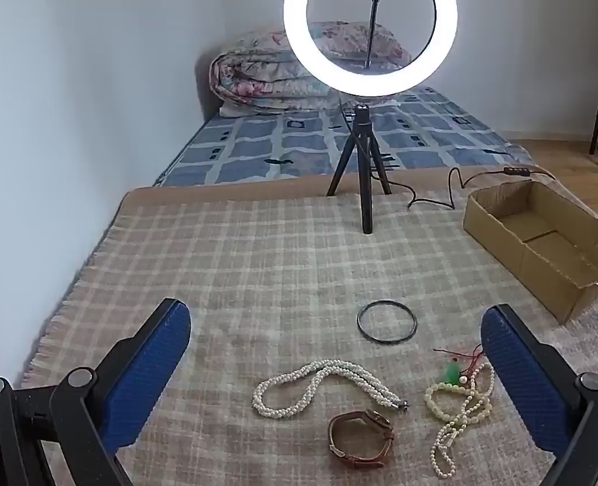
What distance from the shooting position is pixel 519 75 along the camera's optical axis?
1.528 m

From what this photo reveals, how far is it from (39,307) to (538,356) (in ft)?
1.842

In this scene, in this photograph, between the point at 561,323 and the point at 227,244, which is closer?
the point at 561,323

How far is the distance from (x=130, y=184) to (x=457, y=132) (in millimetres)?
943

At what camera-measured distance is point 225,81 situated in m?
1.138

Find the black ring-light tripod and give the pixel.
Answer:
(363, 169)

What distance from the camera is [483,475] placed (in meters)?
0.233

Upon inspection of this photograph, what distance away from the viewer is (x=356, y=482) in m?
0.255

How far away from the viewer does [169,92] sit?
2.976 ft

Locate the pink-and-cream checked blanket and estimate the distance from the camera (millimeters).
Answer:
(246, 278), 491 millimeters

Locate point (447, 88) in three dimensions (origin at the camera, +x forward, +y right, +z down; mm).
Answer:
(1619, 783, -811)

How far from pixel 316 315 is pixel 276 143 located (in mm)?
657

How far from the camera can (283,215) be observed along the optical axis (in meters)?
0.617

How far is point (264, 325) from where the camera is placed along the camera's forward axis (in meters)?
0.417

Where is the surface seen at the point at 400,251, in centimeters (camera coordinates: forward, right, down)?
(51.1, 15.0, 1.4)

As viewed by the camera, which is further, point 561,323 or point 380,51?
point 380,51

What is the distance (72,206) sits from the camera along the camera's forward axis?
50.9cm

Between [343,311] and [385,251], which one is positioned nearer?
[343,311]

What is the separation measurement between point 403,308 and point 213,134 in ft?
2.987
